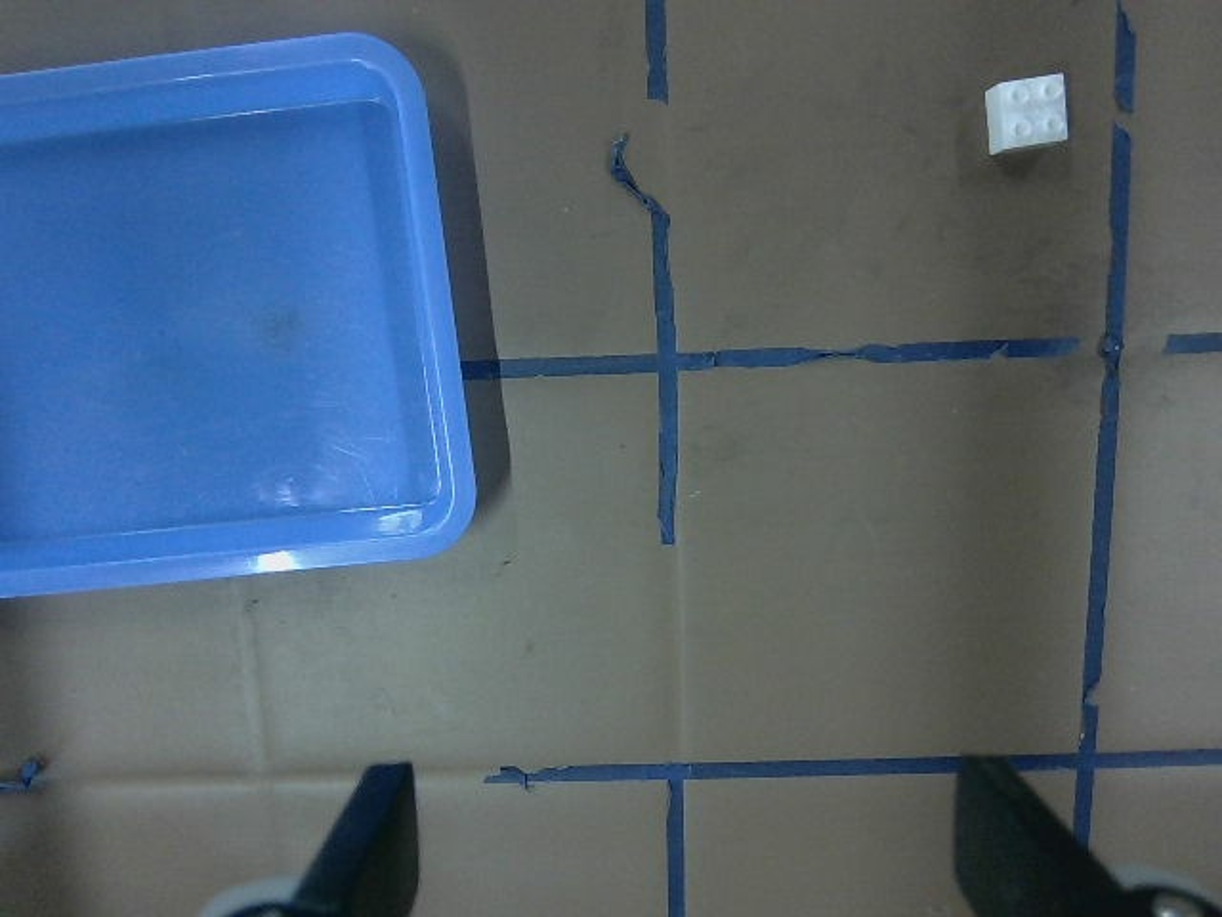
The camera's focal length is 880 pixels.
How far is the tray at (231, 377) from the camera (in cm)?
44.4
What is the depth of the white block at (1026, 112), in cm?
42.0
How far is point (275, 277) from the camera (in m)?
0.476
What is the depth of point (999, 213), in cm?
45.8
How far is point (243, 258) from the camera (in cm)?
47.5
